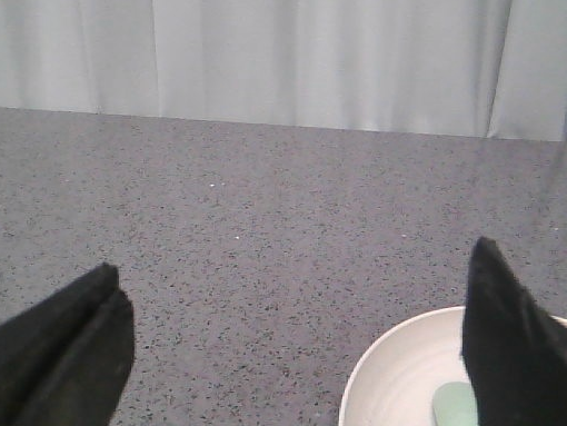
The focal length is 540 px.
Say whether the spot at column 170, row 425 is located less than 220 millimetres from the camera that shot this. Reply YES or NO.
NO

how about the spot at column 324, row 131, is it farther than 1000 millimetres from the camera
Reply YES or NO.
NO

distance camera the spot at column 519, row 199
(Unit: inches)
22.6 inches

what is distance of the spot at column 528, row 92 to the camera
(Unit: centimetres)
68.7 centimetres

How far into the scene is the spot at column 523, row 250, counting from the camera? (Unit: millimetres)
490 millimetres

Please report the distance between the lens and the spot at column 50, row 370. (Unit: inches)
3.2 inches

